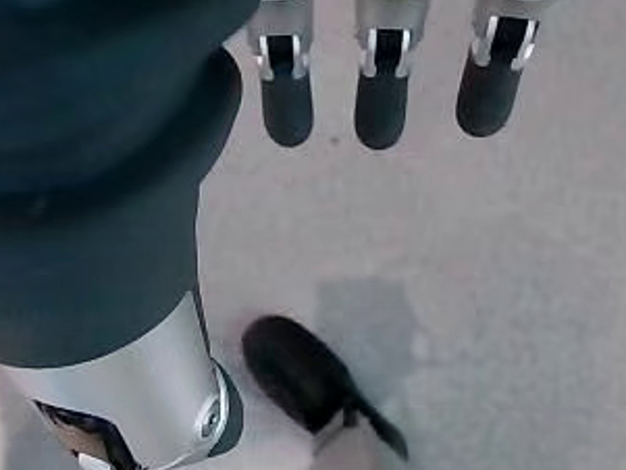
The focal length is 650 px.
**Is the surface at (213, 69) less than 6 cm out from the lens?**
no

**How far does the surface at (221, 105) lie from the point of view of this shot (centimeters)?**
10.1 cm from the camera.

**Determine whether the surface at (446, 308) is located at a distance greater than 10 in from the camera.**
yes

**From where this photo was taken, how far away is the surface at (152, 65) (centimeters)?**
Approximately 7.8 cm.

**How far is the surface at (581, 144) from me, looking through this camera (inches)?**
Maybe 26.5 in.

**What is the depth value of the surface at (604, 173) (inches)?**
Its depth is about 26.2 in.

